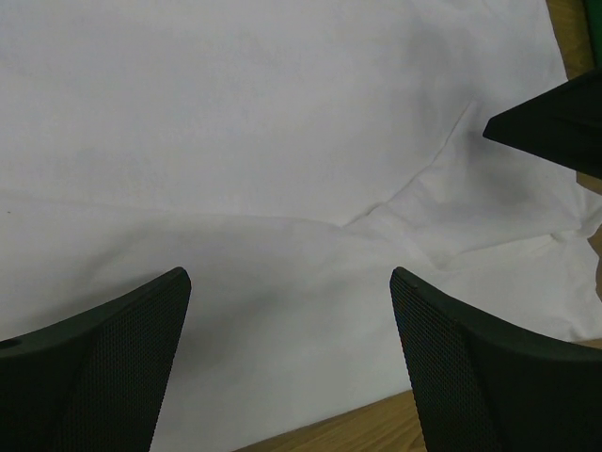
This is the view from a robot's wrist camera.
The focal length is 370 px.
Operator: Checking: how far is the spot at pixel (158, 153) from my camera right now? (in millimetres) Leave out the unit.
Robot: 168
Operator: Checking: how far is the spot at pixel (358, 404) from my camera right now? (in millimetres) Leave out the unit.
Robot: 209
Operator: Checking: how far is the spot at pixel (45, 278) from my camera right now? (in millimetres) Leave out the unit.
Robot: 143
